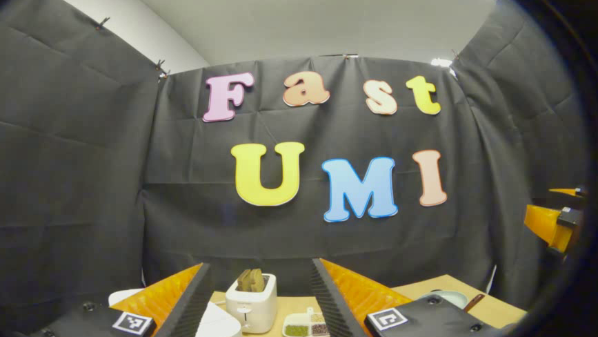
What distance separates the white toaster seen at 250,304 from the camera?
50.4 cm
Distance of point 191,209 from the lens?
96.1 cm
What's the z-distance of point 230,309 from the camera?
50.9 cm
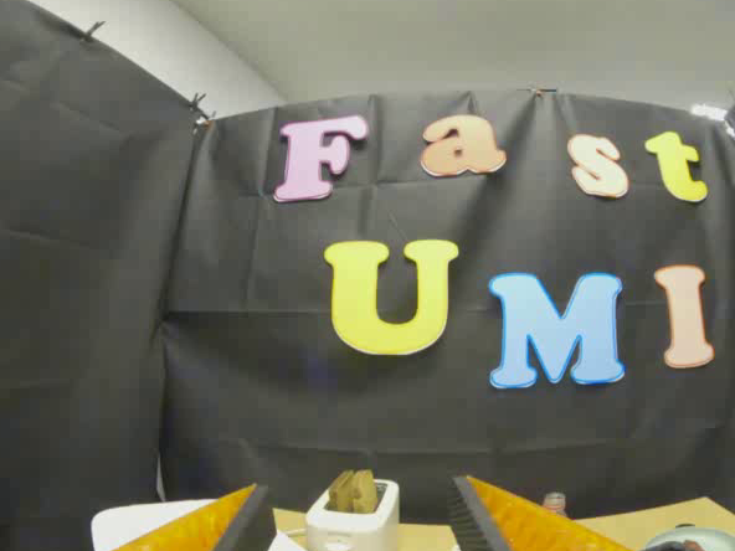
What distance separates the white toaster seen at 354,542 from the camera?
48.6 cm
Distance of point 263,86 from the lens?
292.7 cm
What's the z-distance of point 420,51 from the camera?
239.5 cm
